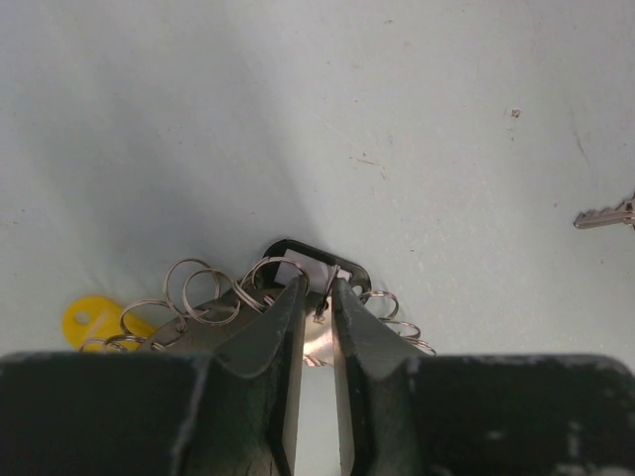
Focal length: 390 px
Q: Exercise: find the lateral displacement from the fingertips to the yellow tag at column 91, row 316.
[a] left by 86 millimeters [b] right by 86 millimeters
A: a
